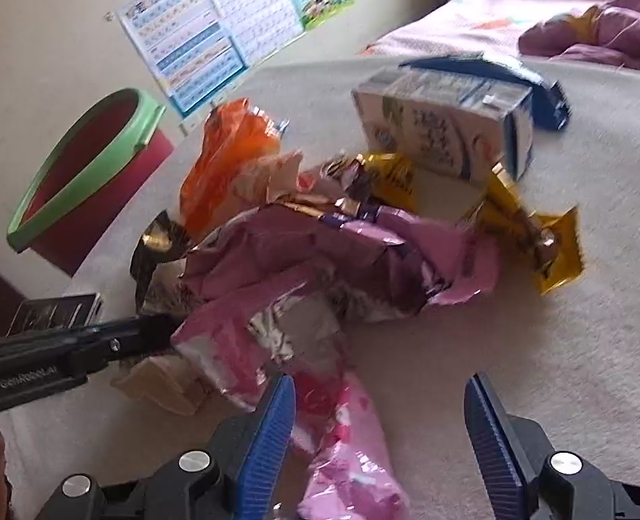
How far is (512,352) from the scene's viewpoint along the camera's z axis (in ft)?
0.55

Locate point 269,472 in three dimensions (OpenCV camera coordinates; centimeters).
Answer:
(-1.3, 4.9, 8.8)

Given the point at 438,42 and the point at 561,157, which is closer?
the point at 561,157

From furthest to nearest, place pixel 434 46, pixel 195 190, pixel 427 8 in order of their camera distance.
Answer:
1. pixel 427 8
2. pixel 434 46
3. pixel 195 190

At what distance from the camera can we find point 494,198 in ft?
0.58

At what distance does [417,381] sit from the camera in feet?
0.58

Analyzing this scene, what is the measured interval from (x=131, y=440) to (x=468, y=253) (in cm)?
21.9

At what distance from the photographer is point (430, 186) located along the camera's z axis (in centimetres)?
24.9

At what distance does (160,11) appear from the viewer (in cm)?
139.2

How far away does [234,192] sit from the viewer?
0.25 meters

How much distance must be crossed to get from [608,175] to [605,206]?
0.095 feet

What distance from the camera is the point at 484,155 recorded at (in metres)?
0.21

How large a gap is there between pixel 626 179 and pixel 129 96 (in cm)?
53.4

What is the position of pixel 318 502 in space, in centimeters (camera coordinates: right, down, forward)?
(-0.2, 7.3, 11.1)

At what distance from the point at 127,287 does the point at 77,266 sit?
175mm

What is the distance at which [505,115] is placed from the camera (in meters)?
0.19

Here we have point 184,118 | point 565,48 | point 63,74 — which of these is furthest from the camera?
point 184,118

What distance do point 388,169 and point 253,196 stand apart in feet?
0.25

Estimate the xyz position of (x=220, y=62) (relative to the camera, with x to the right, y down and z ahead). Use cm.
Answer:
(-47.0, -88.8, 168.7)

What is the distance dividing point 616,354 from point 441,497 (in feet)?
0.32

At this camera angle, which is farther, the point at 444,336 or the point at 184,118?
the point at 184,118

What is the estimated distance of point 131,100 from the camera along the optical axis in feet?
1.53

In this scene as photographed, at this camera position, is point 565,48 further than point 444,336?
Yes
